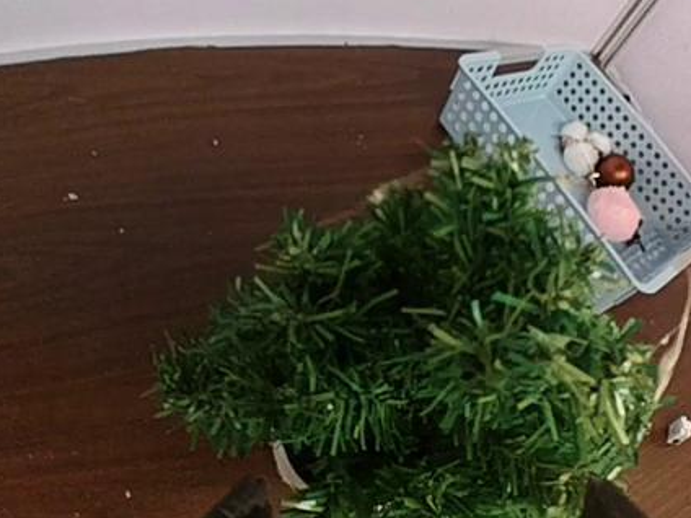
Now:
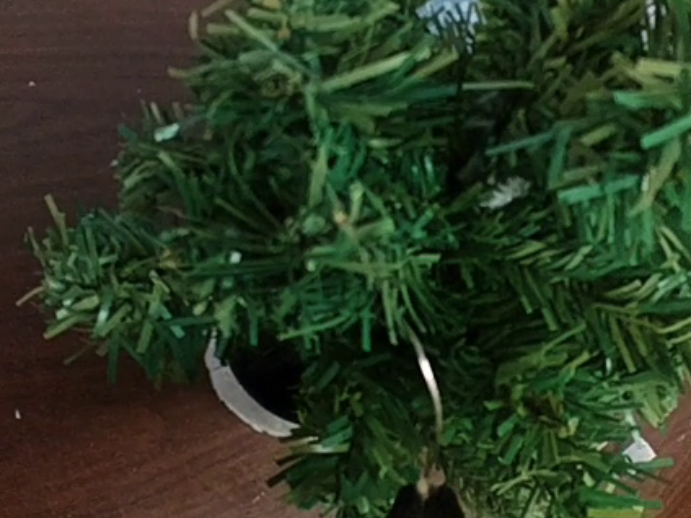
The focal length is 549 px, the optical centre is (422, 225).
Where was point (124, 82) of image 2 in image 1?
[197, 226]
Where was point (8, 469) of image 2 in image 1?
out of view
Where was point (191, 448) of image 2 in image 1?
hidden
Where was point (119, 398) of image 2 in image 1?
[207, 481]
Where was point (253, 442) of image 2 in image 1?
hidden
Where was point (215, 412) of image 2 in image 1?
[282, 491]
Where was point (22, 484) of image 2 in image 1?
out of view
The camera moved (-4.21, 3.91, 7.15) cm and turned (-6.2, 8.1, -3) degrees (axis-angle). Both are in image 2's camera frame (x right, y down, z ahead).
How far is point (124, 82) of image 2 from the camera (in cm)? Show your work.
Same point in image 1: (197, 226)
Lens distortion: too large to triangulate
Depth by eye ~ 31.5 cm
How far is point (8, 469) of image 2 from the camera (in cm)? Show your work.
Same point in image 1: out of view, so can't triangulate
Depth by eye ~ 19.1 cm
